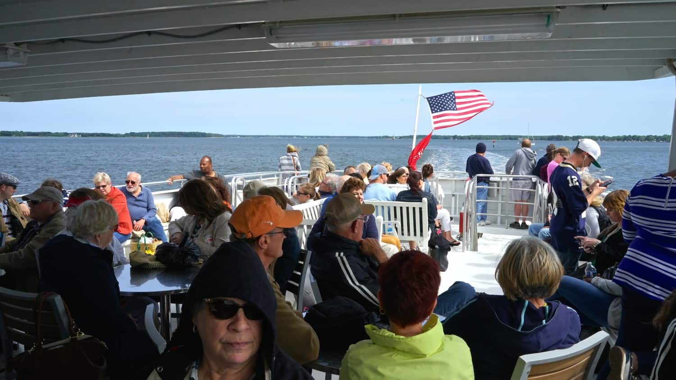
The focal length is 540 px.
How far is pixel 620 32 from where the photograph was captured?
377 centimetres

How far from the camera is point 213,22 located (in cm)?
355

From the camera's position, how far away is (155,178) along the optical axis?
43312mm

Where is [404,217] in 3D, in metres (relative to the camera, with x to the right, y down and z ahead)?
(0.84, 0.35, 6.83)

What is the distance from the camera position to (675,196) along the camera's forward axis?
8.79 ft

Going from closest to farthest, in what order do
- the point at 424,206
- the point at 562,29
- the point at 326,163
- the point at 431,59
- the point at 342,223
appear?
the point at 342,223 < the point at 562,29 < the point at 431,59 < the point at 424,206 < the point at 326,163

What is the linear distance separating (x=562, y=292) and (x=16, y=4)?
3.93 meters

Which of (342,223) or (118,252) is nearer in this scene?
(342,223)

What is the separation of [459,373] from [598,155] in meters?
3.90

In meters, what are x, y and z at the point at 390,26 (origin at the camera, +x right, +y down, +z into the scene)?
(0.36, -1.12, 3.67)

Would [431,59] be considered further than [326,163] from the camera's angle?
No

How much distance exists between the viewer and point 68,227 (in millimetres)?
2932

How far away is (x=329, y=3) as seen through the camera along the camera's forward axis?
337 centimetres

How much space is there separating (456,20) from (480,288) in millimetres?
2849

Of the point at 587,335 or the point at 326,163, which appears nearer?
the point at 587,335

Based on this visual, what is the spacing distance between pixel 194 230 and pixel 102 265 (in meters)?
1.31

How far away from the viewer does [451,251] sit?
7.79m

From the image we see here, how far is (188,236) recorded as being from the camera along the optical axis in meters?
3.94

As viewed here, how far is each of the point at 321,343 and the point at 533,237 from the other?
1054 millimetres

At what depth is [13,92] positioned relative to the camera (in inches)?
260

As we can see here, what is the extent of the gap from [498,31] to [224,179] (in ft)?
18.1

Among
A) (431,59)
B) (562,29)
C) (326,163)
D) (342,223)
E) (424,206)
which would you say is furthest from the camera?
(326,163)

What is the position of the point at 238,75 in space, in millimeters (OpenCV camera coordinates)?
(-1069, -1230, 5762)
